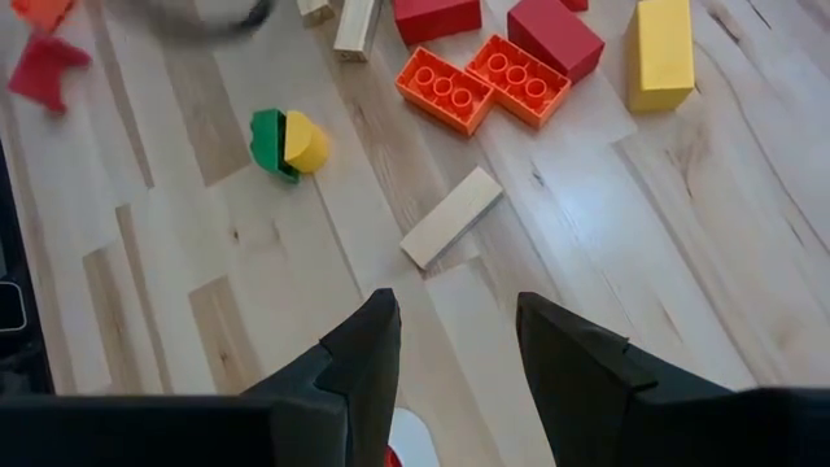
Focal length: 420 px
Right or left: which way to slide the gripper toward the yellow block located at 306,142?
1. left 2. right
1.
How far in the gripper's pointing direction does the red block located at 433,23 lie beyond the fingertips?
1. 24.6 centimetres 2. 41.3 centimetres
1.
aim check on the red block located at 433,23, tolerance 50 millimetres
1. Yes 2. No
2.
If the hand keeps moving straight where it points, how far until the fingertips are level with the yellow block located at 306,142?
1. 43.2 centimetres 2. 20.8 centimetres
2.
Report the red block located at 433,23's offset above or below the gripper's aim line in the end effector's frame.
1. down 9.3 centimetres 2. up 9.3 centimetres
2.
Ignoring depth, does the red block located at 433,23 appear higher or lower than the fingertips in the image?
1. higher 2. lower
1.
